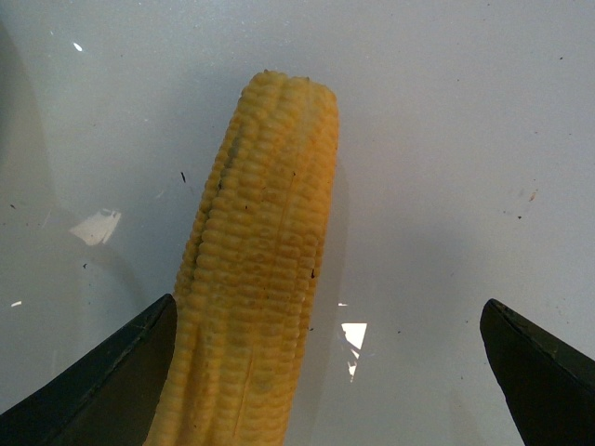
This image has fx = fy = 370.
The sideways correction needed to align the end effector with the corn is 21 mm left.
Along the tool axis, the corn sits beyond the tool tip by 19 mm.
